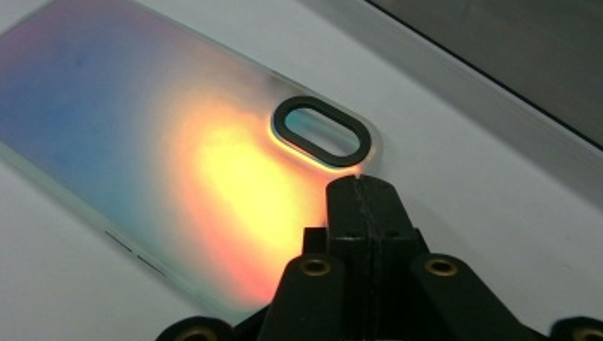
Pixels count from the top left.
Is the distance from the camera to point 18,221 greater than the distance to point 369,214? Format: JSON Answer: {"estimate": true}
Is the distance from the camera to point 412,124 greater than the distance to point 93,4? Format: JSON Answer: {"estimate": false}
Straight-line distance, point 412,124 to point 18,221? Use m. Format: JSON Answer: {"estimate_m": 0.131}
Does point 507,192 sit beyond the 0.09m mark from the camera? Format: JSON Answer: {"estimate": true}
